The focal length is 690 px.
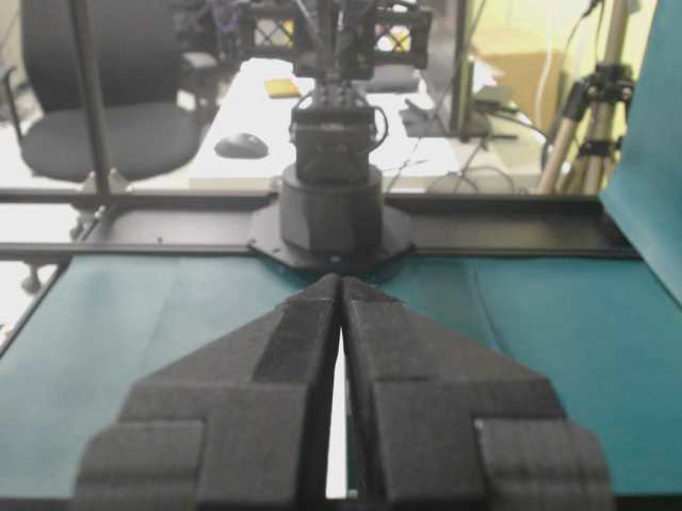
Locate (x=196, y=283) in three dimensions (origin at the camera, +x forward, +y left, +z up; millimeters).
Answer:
(581, 119, -16)

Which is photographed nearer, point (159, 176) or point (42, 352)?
point (42, 352)

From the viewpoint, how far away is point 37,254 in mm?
639

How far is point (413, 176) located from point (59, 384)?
35.96 inches

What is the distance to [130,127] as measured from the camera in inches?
64.17

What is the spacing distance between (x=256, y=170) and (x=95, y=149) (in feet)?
1.768

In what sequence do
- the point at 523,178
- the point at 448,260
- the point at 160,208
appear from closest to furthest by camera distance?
the point at 448,260
the point at 160,208
the point at 523,178

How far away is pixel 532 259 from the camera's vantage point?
0.613 m

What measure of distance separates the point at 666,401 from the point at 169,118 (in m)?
1.457

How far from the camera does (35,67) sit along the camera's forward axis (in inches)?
65.70

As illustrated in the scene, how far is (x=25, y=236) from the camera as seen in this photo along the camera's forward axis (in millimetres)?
735

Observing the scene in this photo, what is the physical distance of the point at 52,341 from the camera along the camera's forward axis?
0.517m

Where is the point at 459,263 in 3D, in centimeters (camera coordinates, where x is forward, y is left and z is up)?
(60.3, -10.5, 0.1)

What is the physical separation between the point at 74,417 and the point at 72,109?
148.4cm

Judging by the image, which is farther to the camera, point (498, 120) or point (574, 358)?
point (498, 120)

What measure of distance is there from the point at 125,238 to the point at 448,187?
0.716 m

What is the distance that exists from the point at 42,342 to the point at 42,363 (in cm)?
2.8

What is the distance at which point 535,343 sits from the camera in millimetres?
505

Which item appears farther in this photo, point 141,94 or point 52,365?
point 141,94

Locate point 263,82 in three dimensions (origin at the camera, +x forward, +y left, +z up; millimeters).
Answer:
(1687, 183, 445)

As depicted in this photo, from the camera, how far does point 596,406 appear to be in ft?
1.465

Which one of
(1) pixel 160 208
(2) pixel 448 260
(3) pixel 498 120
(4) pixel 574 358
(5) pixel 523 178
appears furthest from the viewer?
(3) pixel 498 120

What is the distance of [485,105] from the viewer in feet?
5.638
